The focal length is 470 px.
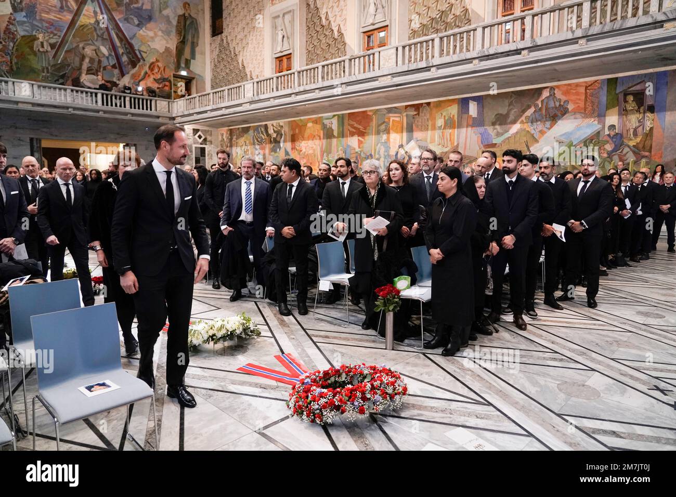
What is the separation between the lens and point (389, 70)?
12.7 metres

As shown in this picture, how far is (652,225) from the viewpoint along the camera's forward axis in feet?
33.9

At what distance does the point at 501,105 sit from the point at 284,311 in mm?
8971

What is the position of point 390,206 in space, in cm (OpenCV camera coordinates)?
(56, -45, 501)

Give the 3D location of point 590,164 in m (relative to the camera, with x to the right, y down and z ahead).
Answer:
(3.51, -1.18, 6.57)

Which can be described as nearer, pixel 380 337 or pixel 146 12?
pixel 380 337

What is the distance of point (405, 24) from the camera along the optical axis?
15.1 meters

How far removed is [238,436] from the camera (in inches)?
116

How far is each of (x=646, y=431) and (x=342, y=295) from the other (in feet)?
14.2

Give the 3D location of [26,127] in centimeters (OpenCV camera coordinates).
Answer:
(-1277, -498, 1934)

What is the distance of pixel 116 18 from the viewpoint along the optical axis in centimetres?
2122

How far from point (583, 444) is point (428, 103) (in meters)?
11.9

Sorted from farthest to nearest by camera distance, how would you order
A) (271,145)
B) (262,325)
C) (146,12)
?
(146,12), (271,145), (262,325)

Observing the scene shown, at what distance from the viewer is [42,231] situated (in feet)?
17.0

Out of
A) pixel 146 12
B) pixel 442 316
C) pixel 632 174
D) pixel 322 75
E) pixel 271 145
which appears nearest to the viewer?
pixel 442 316

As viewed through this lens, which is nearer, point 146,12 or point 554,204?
point 554,204

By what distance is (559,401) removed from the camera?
348 cm

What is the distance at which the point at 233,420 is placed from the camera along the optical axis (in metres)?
3.15

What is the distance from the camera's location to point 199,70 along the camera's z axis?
24.0 meters

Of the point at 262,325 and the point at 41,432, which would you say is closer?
the point at 41,432

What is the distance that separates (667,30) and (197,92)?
68.1 feet

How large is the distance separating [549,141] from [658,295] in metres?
5.42

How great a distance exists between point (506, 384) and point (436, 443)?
1182mm
